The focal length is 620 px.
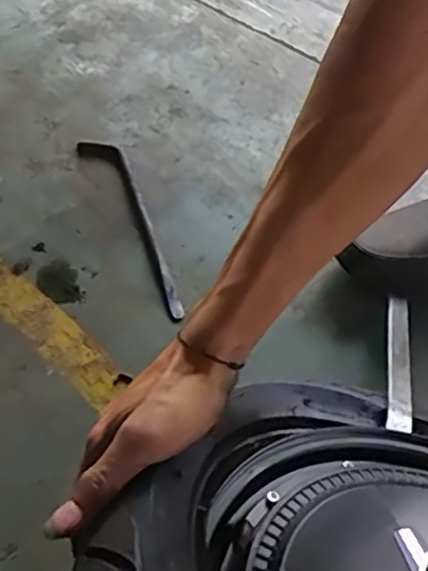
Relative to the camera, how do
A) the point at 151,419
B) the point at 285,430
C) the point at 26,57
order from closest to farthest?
the point at 151,419 → the point at 285,430 → the point at 26,57

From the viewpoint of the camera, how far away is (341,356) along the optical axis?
0.64 m

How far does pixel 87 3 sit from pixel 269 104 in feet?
1.21

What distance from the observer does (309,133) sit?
1.061 ft

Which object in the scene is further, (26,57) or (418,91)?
(26,57)

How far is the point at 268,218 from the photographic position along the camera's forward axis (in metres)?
0.34

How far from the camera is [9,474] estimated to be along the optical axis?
52.2cm

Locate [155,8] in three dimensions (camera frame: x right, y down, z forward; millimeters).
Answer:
(-94, -448, 974)

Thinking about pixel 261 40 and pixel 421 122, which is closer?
pixel 421 122

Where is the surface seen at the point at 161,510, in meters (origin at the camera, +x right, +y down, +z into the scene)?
(-0.027, 0.114, 0.325)

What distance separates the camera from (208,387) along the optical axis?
35.8cm

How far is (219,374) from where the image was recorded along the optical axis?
1.194ft

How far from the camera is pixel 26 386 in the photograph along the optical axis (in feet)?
1.89

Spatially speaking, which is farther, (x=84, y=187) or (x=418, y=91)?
(x=84, y=187)

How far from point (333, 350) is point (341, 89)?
0.37 m

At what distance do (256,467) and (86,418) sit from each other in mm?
204

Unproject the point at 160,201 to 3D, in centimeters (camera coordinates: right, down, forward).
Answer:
(-6.3, -9.8, 71.6)

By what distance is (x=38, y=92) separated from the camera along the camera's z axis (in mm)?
815

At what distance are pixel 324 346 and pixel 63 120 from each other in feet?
1.46

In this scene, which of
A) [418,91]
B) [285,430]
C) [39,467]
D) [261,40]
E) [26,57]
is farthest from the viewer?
[261,40]

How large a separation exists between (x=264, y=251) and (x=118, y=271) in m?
0.34

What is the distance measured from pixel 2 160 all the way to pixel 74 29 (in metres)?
0.30

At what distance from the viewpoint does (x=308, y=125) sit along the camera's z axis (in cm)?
32.7
